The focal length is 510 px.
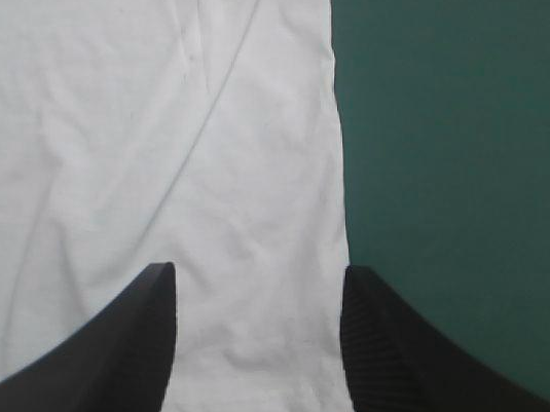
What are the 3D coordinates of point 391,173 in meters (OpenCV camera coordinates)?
(0.078, -0.022, 0.345)

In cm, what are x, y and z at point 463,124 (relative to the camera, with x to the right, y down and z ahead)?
(12.5, -5.5, 34.4)

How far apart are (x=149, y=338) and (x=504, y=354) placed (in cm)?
29.2

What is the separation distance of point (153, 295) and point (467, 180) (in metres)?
0.284

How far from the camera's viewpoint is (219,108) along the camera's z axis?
1.162ft

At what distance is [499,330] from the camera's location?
0.331 meters

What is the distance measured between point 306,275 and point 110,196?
147mm

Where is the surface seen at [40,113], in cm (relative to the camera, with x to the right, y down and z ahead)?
(-17.5, -6.9, 36.9)

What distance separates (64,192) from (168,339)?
281 millimetres

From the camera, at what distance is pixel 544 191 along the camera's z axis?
33.5 cm

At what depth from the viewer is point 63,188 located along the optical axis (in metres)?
0.361

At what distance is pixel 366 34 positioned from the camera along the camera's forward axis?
0.356 meters

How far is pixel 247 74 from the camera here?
0.357 m

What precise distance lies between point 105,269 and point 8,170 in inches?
4.17

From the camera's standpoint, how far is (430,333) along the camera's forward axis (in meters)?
0.092

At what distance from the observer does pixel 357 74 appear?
1.160ft

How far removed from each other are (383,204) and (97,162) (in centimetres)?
20.3

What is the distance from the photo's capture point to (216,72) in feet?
1.179
